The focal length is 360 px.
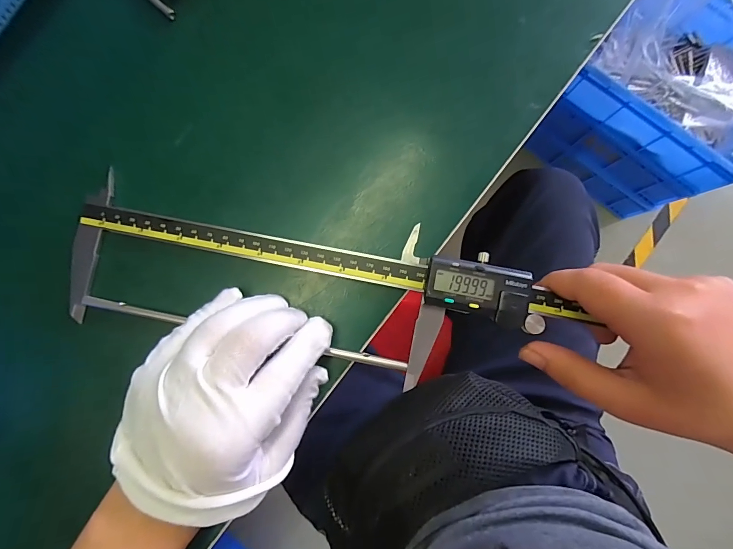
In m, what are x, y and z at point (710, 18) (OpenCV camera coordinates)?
(0.640, -0.477, 0.670)

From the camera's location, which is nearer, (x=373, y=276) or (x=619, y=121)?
(x=373, y=276)

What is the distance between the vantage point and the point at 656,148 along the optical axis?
70.1 centimetres

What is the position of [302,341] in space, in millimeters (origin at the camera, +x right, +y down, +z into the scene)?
(-35, 36, 195)

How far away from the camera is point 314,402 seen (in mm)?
211

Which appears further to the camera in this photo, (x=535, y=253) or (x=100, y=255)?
(x=535, y=253)

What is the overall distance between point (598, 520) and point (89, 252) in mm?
409

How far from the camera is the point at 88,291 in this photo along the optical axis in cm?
22.2

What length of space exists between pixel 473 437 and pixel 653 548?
15.5 cm

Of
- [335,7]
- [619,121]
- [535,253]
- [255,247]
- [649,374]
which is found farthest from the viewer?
[619,121]

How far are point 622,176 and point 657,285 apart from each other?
81.3 centimetres

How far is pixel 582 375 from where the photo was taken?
0.189m

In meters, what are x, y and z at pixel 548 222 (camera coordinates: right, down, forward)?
(0.225, -0.064, 0.445)

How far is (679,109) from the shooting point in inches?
27.52

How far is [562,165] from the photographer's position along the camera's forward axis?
89.5 centimetres

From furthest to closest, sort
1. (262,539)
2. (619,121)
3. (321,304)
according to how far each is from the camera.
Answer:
1. (262,539)
2. (619,121)
3. (321,304)

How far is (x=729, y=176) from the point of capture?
2.090 ft

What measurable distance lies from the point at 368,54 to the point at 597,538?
602mm

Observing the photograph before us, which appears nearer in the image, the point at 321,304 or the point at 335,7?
the point at 321,304

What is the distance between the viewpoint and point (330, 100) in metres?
0.538

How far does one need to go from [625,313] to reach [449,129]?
48.2 cm

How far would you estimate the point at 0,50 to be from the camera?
0.788 ft

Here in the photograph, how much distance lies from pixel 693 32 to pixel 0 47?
104.8 cm
